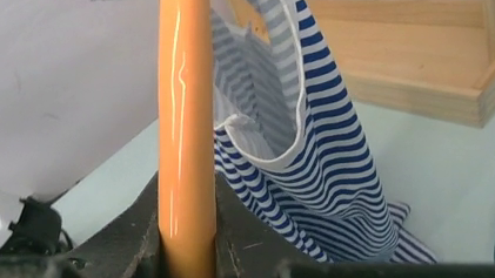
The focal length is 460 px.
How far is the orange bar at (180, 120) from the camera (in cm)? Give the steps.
Physical size ≈ 1.1 cm
Edges: (159, 120), (212, 120)
Size in pixels = 212 - 159 = 53 px
Depth = focal length * physical size / size in pixels = 460 * 1.1 / 53 = 9.5 cm
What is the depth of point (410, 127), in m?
0.64
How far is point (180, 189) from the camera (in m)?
0.09
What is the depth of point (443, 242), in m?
0.49
